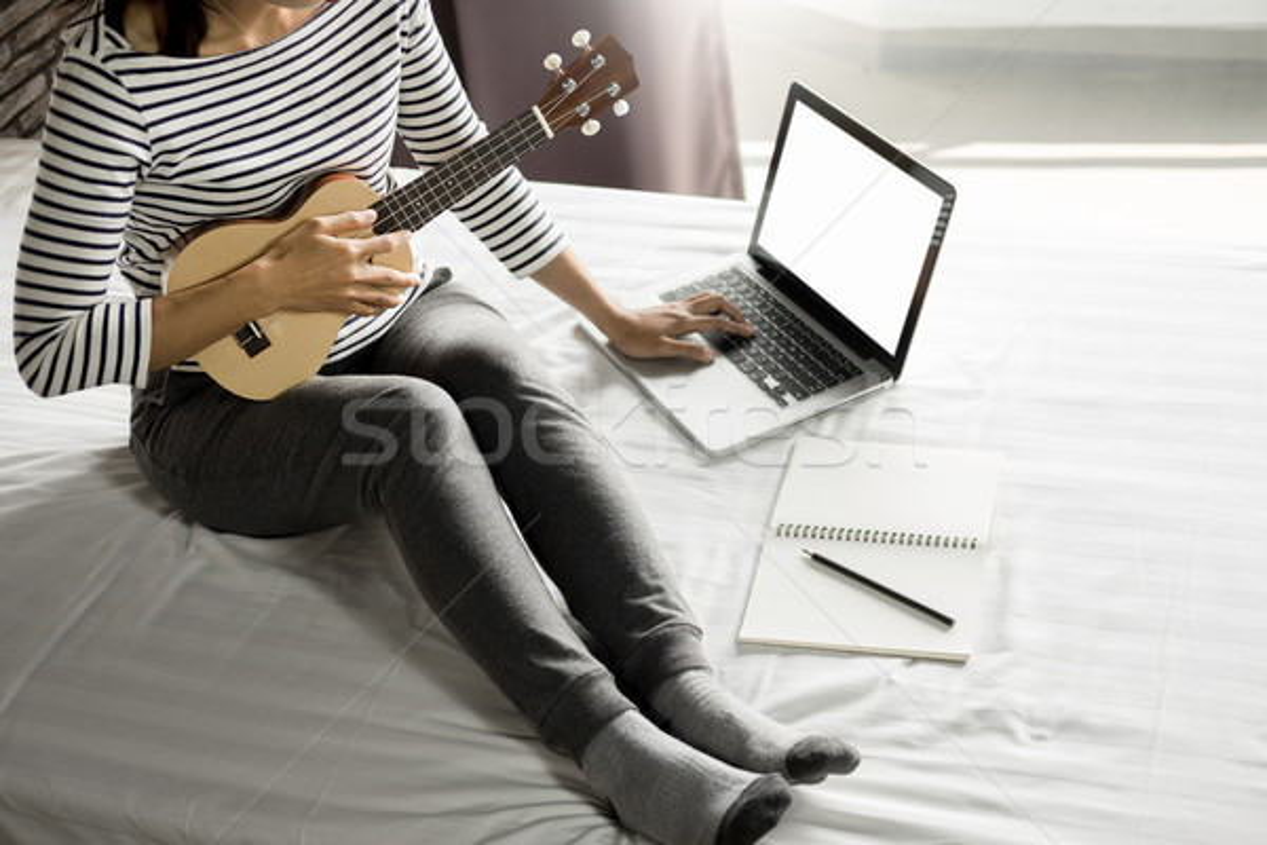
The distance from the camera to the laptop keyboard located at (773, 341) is 8.6 feet.
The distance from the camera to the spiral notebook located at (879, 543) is 7.6 feet.
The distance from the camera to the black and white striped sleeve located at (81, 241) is 7.3 feet.
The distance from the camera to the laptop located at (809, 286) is 8.7 feet.
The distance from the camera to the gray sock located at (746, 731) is 6.8 feet.
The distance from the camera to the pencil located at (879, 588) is 7.4 feet.
